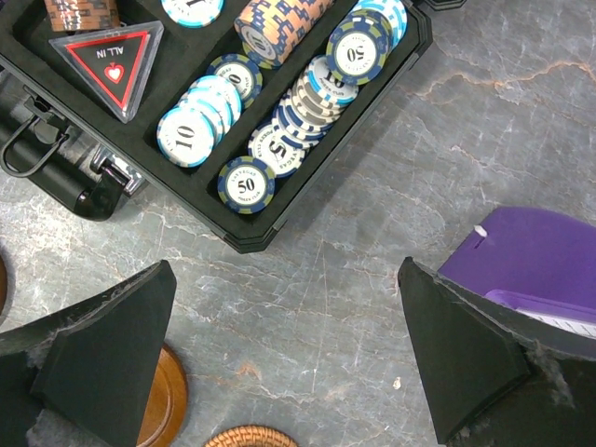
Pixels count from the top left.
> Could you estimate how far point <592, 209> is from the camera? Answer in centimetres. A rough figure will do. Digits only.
36
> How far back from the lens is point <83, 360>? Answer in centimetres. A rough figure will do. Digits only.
8
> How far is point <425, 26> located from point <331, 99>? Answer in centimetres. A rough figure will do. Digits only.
8
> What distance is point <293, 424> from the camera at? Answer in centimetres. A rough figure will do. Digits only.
33
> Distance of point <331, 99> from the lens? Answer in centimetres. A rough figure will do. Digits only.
27
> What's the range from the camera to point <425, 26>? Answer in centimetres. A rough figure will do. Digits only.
28
